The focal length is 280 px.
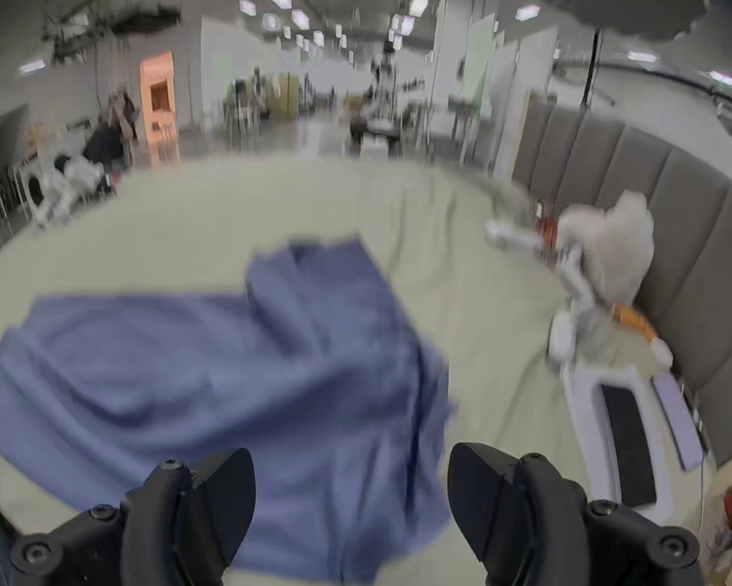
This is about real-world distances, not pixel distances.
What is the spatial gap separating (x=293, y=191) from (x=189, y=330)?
441mm

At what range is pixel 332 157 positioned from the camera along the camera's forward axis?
3.033 feet

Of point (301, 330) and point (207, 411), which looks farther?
point (301, 330)

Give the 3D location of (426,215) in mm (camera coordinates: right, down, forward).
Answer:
(124, -162, 564)

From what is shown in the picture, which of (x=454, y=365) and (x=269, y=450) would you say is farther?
(x=454, y=365)

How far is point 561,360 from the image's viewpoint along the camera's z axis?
0.927 ft

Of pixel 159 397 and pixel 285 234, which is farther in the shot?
pixel 285 234

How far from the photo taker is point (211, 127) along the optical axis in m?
5.16

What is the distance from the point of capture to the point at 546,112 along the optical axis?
69.5 cm

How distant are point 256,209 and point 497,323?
0.48 m

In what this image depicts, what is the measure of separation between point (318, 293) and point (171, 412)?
20.2 cm

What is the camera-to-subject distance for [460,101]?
2954 mm

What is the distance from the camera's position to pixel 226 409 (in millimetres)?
206

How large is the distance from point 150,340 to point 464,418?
340mm

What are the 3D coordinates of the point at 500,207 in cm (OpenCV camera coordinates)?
(34.7, -22.6, 66.2)

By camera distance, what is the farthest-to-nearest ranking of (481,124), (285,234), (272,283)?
(481,124), (285,234), (272,283)

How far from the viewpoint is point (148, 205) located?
561 millimetres

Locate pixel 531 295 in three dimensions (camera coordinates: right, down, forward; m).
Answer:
(0.259, -0.001, 0.394)

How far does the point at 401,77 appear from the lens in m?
3.36

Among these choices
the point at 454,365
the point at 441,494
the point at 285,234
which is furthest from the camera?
the point at 285,234

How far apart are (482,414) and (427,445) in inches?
2.64

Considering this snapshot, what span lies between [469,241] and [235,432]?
1.545 ft

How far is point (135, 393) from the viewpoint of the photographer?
19.9cm
